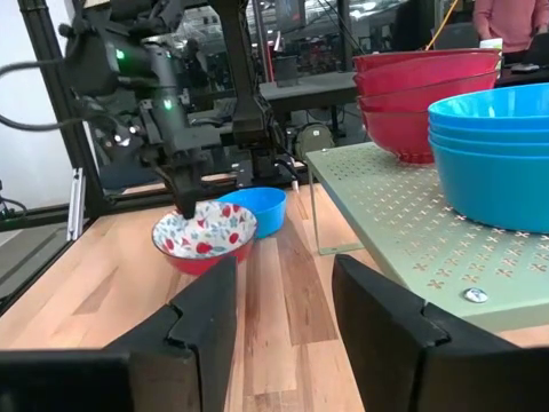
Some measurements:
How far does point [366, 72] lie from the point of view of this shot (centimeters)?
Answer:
32.0 centimeters
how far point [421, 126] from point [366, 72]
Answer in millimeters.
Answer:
65 millimeters
